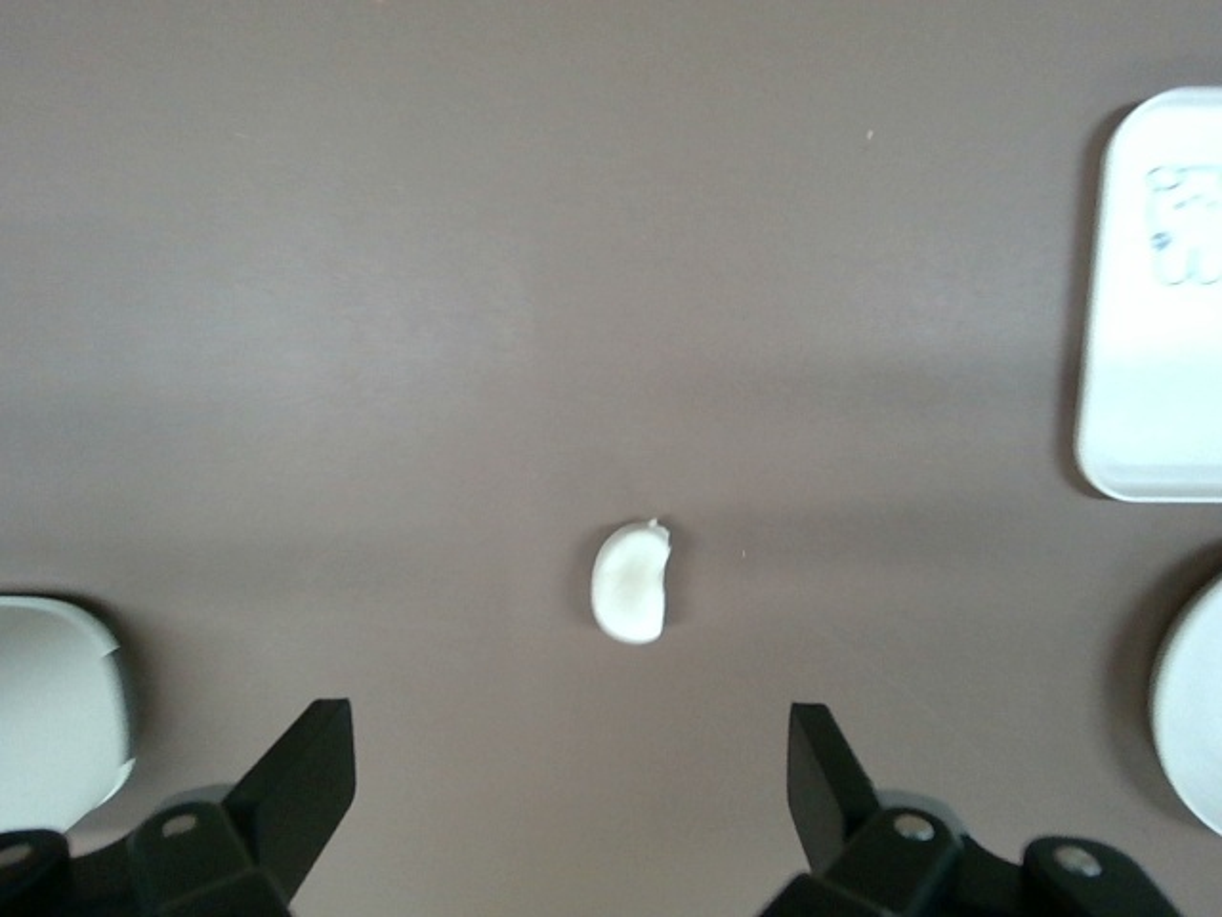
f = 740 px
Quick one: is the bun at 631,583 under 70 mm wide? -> yep
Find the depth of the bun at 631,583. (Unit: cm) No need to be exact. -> The depth is 42 cm.
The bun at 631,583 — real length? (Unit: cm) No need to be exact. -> About 7 cm, I think.
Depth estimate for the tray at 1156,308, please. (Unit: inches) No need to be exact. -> 16 in or so.
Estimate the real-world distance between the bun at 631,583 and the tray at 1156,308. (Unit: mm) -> Straight line: 333 mm.
